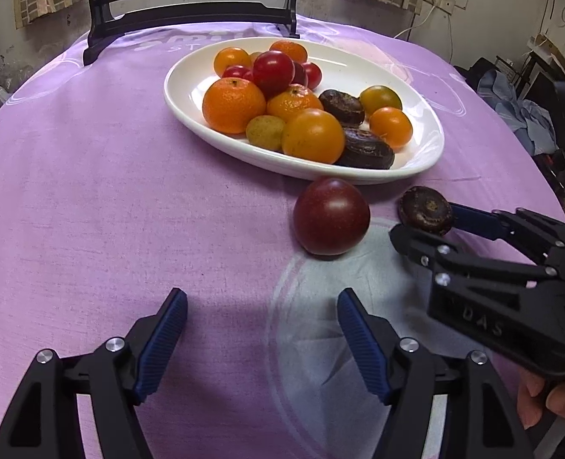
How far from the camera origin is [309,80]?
0.732 feet

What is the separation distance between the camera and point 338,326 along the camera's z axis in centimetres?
12.6

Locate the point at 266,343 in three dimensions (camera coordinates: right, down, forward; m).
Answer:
(-0.007, 0.054, 0.116)

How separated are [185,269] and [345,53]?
31.1 cm

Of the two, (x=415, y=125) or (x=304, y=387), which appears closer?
(x=304, y=387)

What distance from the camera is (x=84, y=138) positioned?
0.549 feet

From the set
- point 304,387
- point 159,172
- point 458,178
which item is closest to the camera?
point 304,387

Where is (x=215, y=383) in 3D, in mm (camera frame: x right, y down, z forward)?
(-29, 70, 102)

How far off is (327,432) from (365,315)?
62mm

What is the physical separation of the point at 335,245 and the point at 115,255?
0.120 m

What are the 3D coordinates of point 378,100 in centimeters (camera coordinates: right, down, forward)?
(8.7, -11.2, 20.0)

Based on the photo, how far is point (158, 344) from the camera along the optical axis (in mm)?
76

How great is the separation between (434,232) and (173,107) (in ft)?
0.620

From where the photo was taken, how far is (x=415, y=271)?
0.151m

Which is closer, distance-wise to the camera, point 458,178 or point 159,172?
point 159,172

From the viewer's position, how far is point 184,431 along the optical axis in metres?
0.086

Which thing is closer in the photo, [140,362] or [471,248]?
[140,362]

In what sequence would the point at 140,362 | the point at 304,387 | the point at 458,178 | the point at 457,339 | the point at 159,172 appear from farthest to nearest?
the point at 458,178, the point at 159,172, the point at 457,339, the point at 304,387, the point at 140,362

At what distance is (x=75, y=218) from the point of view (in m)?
0.130

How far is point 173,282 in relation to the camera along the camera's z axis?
0.407 feet

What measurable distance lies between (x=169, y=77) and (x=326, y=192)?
0.165 m

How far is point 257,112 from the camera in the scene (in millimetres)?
165
